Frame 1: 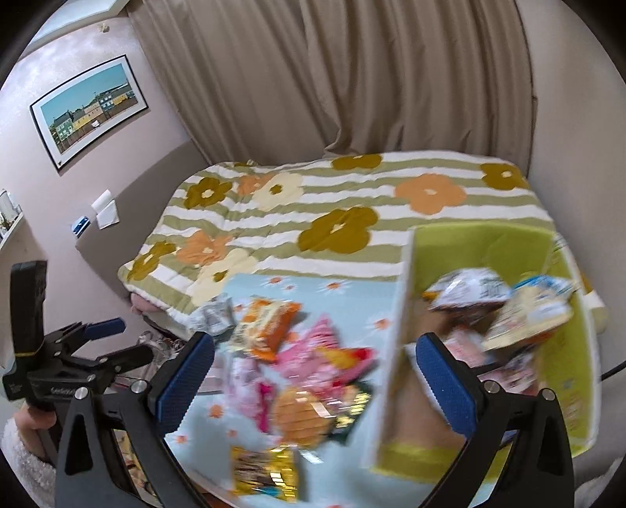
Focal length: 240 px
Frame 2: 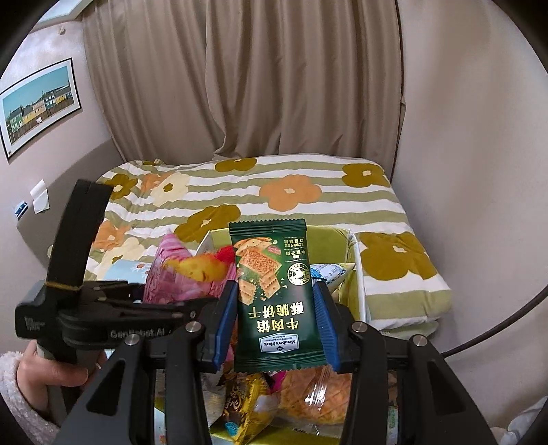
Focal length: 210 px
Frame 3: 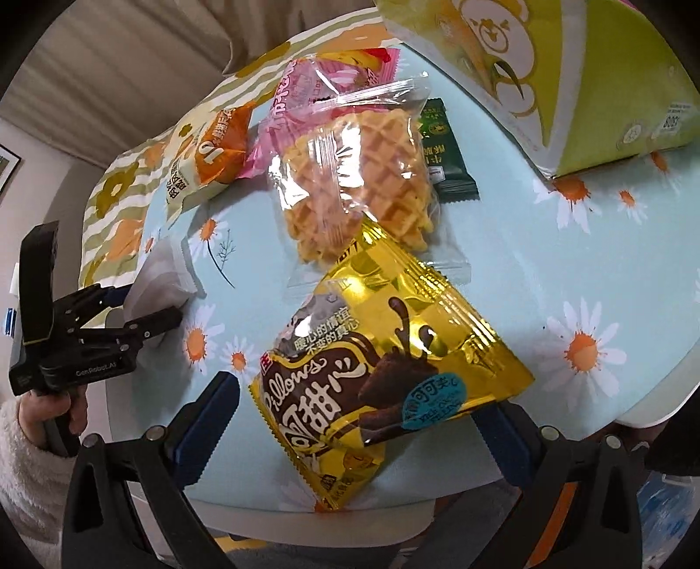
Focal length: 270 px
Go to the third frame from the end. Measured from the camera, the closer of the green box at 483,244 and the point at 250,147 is the green box at 483,244.
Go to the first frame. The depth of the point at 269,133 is 141 centimetres.
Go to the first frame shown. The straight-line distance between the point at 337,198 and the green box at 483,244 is 77 centimetres.
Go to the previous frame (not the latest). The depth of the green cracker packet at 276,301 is 11 centimetres.
